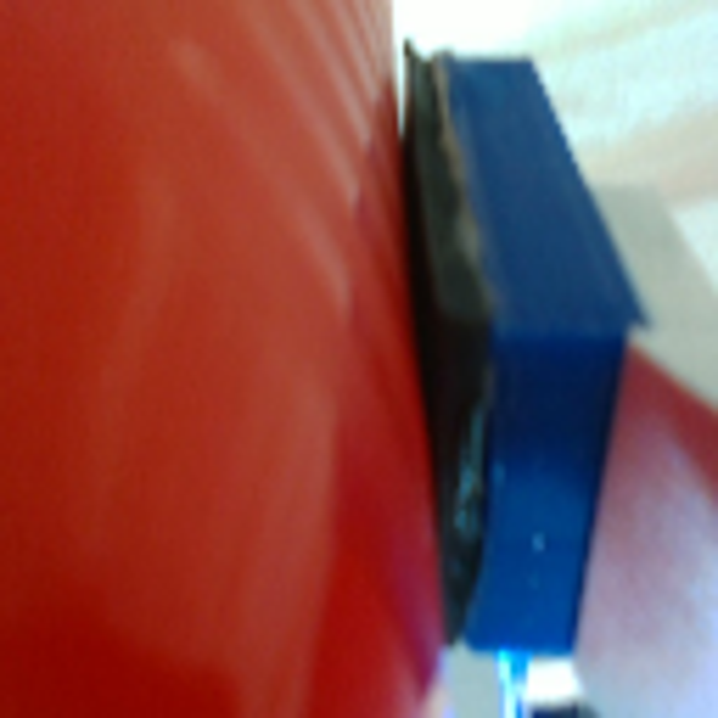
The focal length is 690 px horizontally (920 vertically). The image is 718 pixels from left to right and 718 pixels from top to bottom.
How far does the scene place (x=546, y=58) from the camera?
0.886ft

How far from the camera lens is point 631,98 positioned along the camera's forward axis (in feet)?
0.914

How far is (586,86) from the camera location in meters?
0.276

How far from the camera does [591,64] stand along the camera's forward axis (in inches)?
10.66

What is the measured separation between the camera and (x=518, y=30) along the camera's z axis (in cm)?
26.3

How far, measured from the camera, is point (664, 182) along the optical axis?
0.299 m

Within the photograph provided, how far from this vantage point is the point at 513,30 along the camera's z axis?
0.263 m

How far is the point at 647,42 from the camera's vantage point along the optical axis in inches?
10.51

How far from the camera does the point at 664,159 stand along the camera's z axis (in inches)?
11.56
